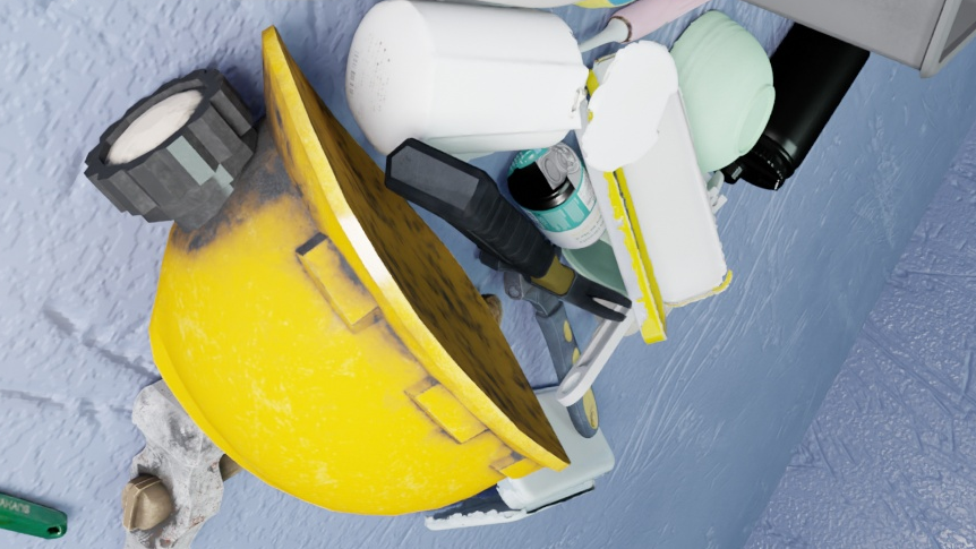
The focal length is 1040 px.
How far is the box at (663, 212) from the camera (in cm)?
77.3
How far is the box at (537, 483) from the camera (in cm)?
92.9
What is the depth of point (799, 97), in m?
1.036
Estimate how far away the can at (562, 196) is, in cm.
76.3
